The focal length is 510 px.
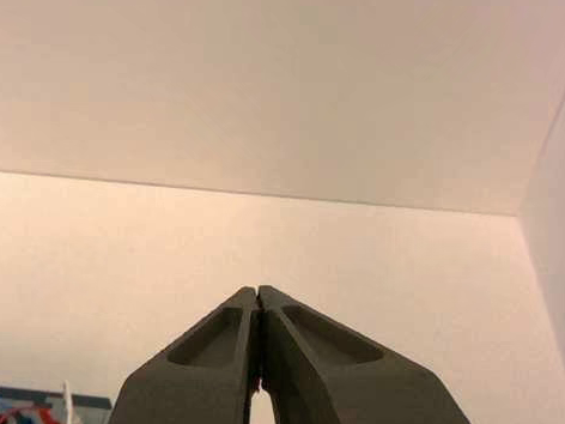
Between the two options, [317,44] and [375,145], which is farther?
[375,145]

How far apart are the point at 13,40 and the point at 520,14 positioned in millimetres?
580

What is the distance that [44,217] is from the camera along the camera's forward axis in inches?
26.42

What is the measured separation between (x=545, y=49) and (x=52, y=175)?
65.8 centimetres

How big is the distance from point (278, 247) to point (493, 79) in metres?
0.312

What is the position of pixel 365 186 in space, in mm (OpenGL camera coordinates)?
(109, 34, -700)

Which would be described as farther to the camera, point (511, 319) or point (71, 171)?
point (71, 171)

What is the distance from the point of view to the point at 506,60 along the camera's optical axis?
0.576 m

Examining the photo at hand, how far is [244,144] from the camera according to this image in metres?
0.675

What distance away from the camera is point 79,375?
50.3 centimetres

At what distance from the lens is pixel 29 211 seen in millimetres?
677

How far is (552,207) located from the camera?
614mm

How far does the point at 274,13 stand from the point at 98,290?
1.231 ft

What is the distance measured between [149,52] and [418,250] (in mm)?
414

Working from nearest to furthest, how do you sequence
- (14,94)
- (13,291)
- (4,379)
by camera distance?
(4,379), (13,291), (14,94)

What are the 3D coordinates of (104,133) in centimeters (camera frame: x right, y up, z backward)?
(-24.7, 10.9, -68.5)

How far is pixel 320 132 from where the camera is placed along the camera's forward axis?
65.4 cm

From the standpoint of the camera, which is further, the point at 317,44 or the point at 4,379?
the point at 317,44

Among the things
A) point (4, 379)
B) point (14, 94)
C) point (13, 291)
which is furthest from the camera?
point (14, 94)

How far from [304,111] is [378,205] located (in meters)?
0.175

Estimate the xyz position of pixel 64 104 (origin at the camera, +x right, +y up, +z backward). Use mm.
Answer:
(-295, 145, -660)

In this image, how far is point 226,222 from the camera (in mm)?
684

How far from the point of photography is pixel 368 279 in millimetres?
620
